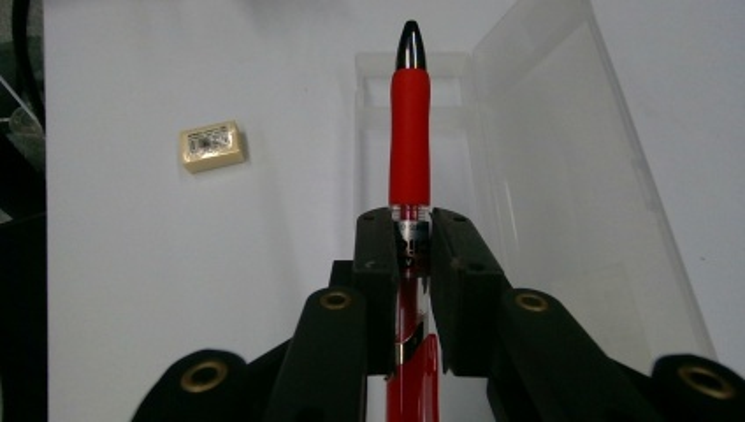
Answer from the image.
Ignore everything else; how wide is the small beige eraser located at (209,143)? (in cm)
2.3 centimeters
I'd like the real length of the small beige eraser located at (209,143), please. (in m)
0.033 meters
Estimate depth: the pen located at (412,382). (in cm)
8.7 centimeters
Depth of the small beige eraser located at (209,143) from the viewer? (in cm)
21.6 centimeters
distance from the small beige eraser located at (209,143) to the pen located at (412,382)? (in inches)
7.2 inches
